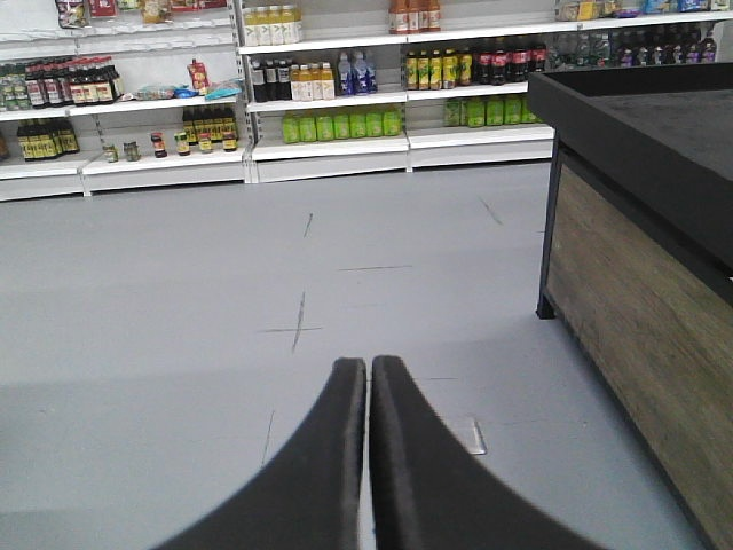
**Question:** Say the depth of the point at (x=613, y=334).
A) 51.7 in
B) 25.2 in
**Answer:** A

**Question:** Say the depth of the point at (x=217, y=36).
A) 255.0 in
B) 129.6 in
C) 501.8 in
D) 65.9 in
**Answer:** B

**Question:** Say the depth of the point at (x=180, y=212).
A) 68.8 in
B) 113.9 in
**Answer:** B

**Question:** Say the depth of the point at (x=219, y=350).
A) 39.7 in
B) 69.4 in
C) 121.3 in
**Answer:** B

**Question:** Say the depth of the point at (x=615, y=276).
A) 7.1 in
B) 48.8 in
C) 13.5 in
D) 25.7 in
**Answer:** B

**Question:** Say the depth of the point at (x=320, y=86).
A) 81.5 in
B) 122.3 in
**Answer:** B

